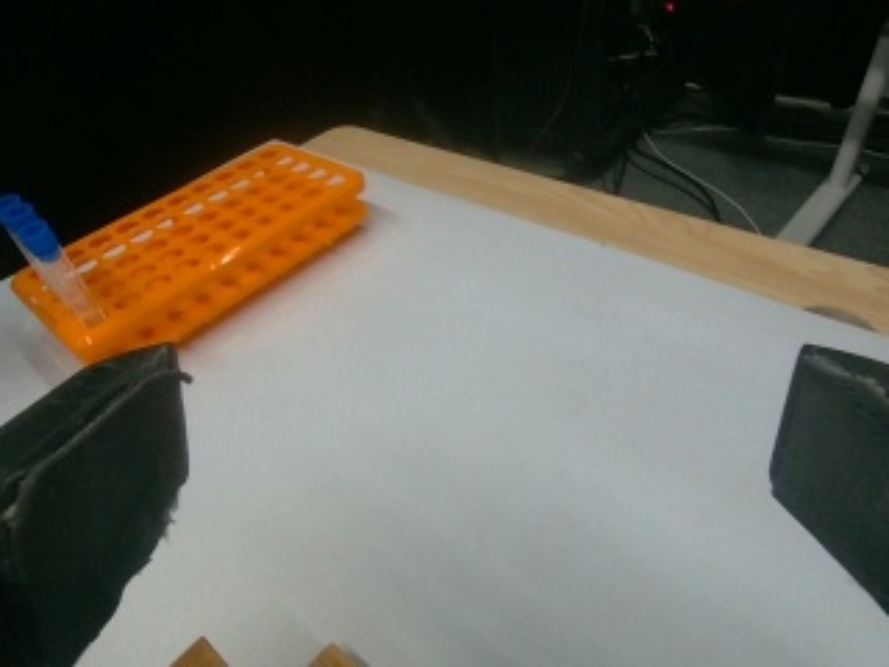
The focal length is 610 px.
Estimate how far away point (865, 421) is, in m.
0.071
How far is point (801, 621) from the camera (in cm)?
23.9
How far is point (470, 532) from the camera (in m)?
0.286
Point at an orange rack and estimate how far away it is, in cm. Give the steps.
Pixel: (176, 262)
Opposite edges: (53, 331), (356, 173)
Size in pixels = √((356 − 53)² + (331 − 173)²) = 342 px
Physical size ≈ 23.8 cm
Distance from the camera = focal length × physical size / size in pixels = 610 × 23.8 / 342 = 42.5 cm
